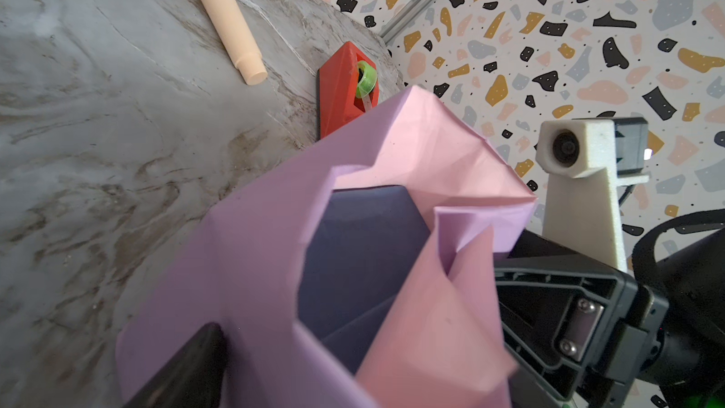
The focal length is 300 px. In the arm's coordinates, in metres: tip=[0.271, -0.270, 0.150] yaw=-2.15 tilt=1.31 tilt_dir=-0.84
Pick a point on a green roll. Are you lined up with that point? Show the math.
Green roll: at (368, 80)
Spot straight below the gripper: (163, 400)
Offset right in the image ≈ 0.103 m
Offset up in the image ≈ 0.312 m
Image right, in the arm's axes = (cos(yaw), sin(yaw)) = (cos(-2.15), sin(-2.15)) = (-0.547, -0.837)
Image up, in the arm's axes = (-sin(yaw), cos(yaw)) = (0.837, -0.547)
Move = offset right · image right + offset up · image up = 0.103 · (-0.547, -0.837) + 0.312 · (0.837, -0.547) = (0.205, -0.257) m
Target = tip + move = (0.271, -0.270) + (0.205, -0.257) = (0.476, -0.527) m
Length of the move = √(0.205² + (-0.257)²) = 0.329 m
Lined up (within 0.02 m)? 0.329 ≥ 0.02, so no
